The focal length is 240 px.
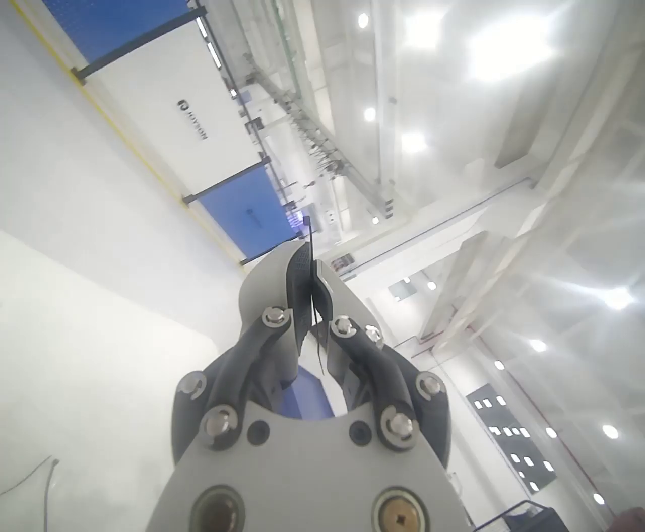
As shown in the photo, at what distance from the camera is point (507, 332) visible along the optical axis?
19.536 ft

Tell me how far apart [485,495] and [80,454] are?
815.5cm

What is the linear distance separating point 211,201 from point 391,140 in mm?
3625

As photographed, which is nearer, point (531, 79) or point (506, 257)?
point (531, 79)

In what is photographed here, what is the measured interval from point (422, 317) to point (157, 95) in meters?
7.80

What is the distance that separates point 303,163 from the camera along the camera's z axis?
18.651 ft

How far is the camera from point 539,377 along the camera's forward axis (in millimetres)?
5204

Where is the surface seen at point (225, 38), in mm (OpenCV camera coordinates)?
(-1552, -4030, 4015)

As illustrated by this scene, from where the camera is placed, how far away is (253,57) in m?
4.39

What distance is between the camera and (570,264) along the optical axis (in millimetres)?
3875

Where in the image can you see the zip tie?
(307, 220)

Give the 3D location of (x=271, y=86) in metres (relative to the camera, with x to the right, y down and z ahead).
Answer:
(-0.833, -3.629, 4.737)

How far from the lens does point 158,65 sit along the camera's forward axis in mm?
2054

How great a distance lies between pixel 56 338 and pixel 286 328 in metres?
0.39

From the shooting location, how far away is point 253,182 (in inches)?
128.36

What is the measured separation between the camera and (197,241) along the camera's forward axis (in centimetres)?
284.7

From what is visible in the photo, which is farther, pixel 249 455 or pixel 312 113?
pixel 312 113

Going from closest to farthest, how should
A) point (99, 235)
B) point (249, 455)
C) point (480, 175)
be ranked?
point (249, 455), point (99, 235), point (480, 175)
